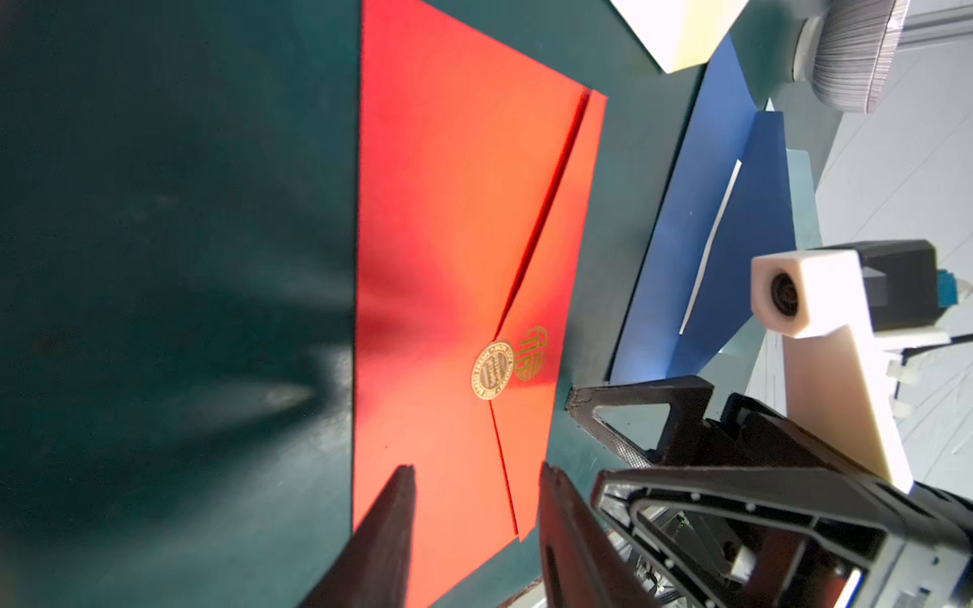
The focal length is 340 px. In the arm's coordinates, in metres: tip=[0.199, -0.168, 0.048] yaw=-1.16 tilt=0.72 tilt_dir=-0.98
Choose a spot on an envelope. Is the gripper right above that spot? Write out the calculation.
Envelope: pixel (481, 131)
Where the gripper would land: (409, 412)
Error right in the image ≈ 0.036 m
Error up in the image ≈ 0.089 m
Image right, in the arm's axes = (cos(yaw), sin(yaw)) = (cos(-1.16), sin(-1.16)) = (0.399, -0.917)
Image up, in the arm's axes = (-sin(yaw), cos(yaw)) = (0.917, 0.399)
Move = error right × image right + error up × image up = 0.036 × (0.399, -0.917) + 0.089 × (0.917, 0.399) = (0.096, 0.002) m
Target = tip + move = (0.199, -0.168) + (0.096, 0.002) = (0.295, -0.166) m
Distance to move = √(0.096² + 0.002²) = 0.096 m
Lined up (within 0.02 m)? 0.096 ≥ 0.02, so no
